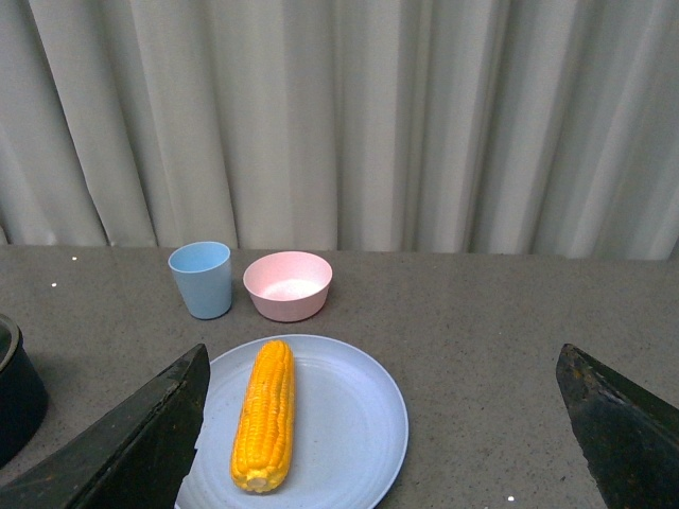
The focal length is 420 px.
estimated depth of the spot at pixel (266, 92) = 58 cm
line length the spot at pixel (654, 333) to the spot at pixel (220, 300) = 55 cm
nearer item, the spot at pixel (204, 446) vs the spot at pixel (173, 453) = the spot at pixel (173, 453)
nearest pick (the spot at pixel (220, 300), the spot at pixel (493, 268)) = the spot at pixel (220, 300)
the spot at pixel (185, 329) depth (from camera) = 54 cm
camera-to-spot at pixel (654, 333) distance = 52 cm
